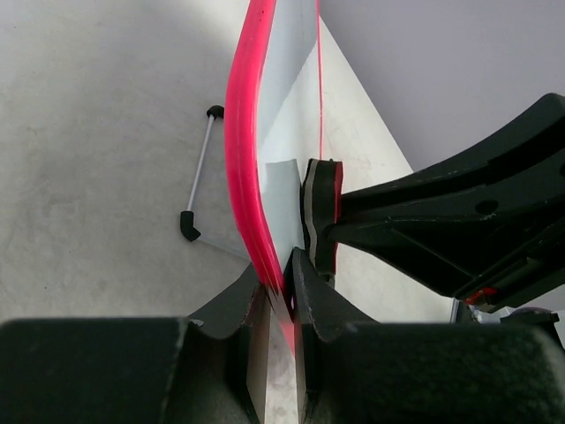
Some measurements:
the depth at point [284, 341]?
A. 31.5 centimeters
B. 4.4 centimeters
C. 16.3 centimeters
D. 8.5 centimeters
A. 31.5 centimeters
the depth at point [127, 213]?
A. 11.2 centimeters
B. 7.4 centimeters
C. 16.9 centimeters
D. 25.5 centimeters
D. 25.5 centimeters
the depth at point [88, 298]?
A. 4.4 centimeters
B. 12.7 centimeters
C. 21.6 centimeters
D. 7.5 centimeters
C. 21.6 centimeters
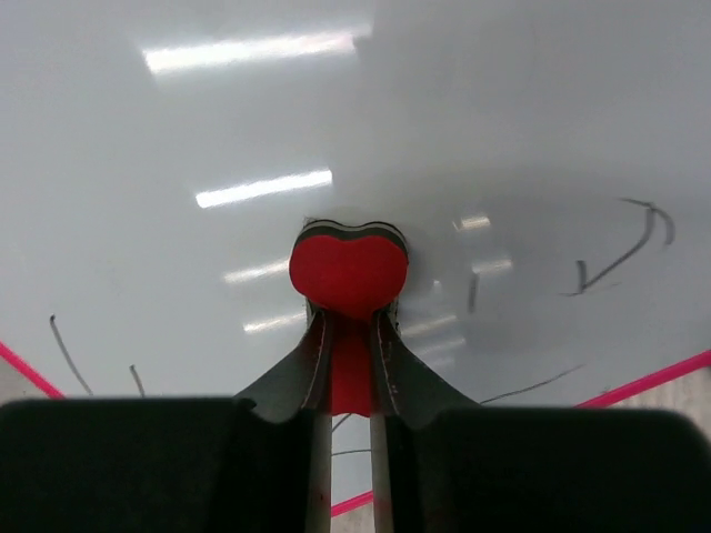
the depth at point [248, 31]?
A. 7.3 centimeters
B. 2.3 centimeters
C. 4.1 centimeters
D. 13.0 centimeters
D. 13.0 centimeters
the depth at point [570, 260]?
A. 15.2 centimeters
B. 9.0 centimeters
A. 15.2 centimeters
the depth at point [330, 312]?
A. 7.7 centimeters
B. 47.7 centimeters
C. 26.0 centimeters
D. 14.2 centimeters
D. 14.2 centimeters
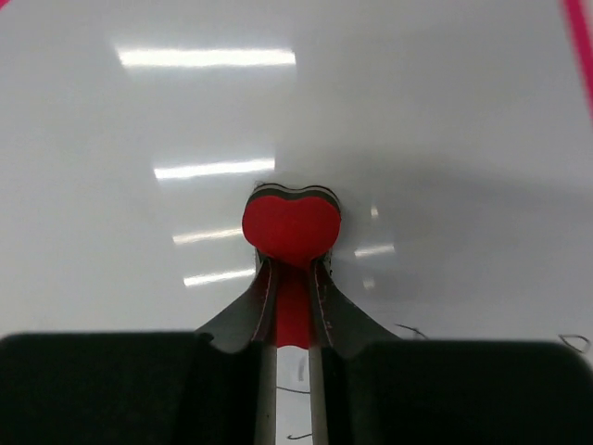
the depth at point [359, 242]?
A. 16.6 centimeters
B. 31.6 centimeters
A. 16.6 centimeters
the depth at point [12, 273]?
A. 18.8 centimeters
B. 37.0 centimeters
A. 18.8 centimeters
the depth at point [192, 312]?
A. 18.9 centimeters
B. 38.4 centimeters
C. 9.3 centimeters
A. 18.9 centimeters
